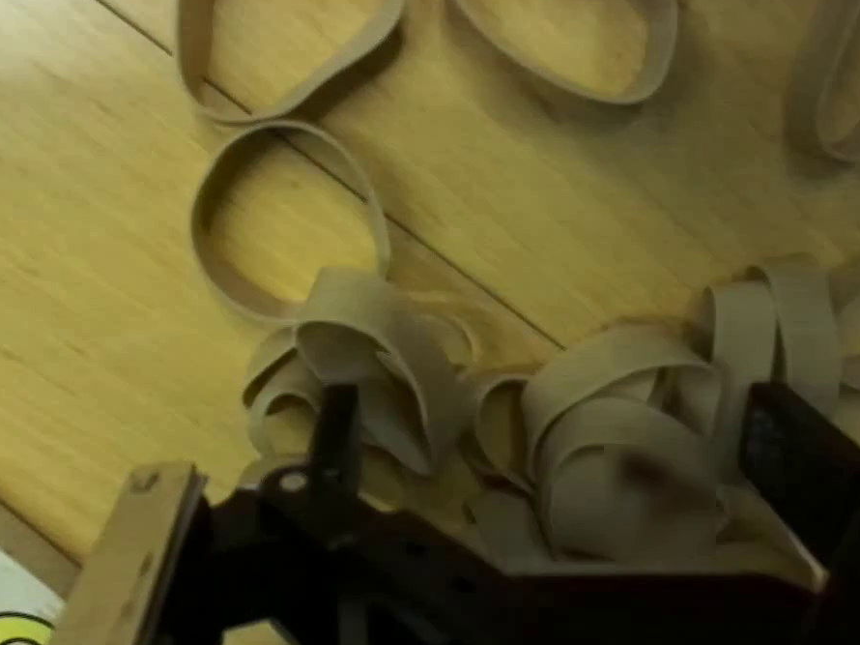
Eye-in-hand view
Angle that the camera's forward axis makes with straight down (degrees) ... 21
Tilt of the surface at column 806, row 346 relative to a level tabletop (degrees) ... 11
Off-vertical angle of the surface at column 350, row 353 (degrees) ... 64
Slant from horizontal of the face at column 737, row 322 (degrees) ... 19
